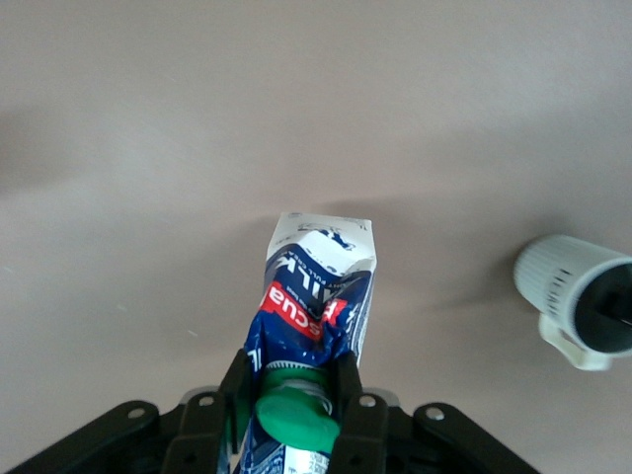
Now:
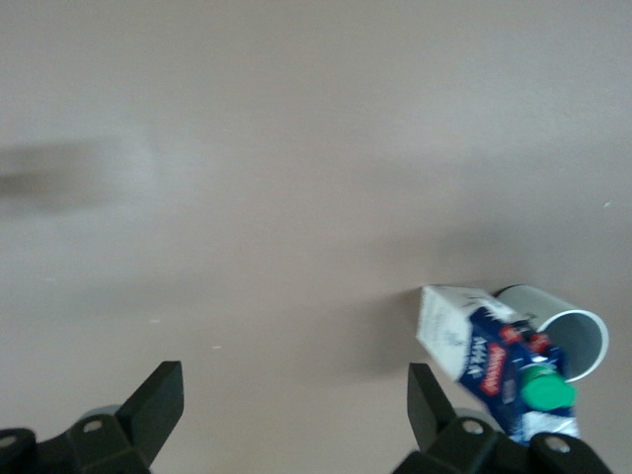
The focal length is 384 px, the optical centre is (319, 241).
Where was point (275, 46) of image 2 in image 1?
out of view
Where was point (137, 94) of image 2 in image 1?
[60, 44]
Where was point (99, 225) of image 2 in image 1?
[45, 203]
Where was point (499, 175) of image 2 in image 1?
[514, 92]
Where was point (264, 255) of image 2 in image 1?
[229, 221]
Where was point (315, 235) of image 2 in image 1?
[286, 192]
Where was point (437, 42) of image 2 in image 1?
out of view
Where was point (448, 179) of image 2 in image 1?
[446, 105]
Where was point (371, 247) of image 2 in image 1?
[356, 201]
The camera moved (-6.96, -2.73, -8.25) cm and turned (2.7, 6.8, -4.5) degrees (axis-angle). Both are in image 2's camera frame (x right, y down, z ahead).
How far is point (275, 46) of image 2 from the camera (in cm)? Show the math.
Same point in image 1: out of view, so can't triangulate
Depth ≈ 41.7 cm
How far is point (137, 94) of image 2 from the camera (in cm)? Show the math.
Same point in image 1: (60, 44)
Lens distortion: small
With the camera's turn undone = (60, 44) rotated by (-2.7, -6.8, 4.5) degrees = (13, 27)
Disparity in x = 13 - 137 = -124 px
Pixels from centre = 13 - 319 = -306 px
Depth = (focal length × move right - pixels from centre × move ahead) / disparity = (384 × (-6.96) - (-306) × (-8.25)) / (-124) = (-2672.64 - 2524.5) / (-124) = -5197.14 / (-124) = 41.9 cm
